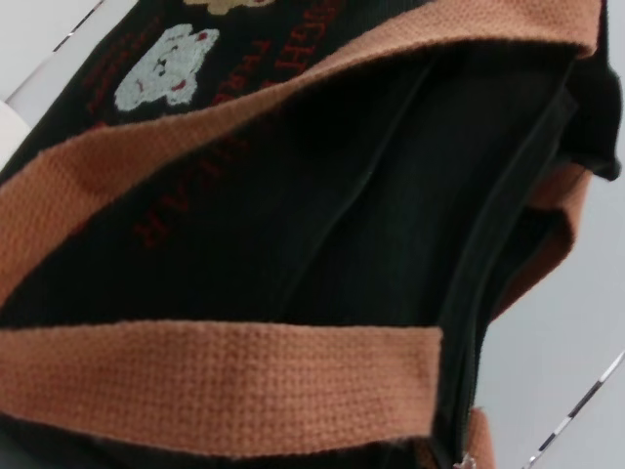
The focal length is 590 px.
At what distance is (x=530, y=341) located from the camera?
1.638ft

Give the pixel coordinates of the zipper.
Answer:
(478,292)

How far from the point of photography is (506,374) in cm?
49.4

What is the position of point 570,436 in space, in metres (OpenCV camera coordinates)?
(0.193, 0.154, 0.458)

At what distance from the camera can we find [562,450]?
0.455 m

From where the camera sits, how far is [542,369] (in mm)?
488

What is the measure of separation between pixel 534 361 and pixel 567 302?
0.193 feet

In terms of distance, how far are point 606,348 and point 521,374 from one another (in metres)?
0.070

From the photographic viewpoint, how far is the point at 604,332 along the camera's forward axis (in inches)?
19.18

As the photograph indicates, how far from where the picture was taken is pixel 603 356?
0.480 metres

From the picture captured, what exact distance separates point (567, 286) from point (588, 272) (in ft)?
0.072

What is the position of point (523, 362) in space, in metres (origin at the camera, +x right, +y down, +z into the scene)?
(0.170, 0.105, 0.494)

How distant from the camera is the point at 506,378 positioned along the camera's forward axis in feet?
1.617

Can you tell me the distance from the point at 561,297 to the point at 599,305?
0.097 feet

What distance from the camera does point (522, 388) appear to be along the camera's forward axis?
1.593ft
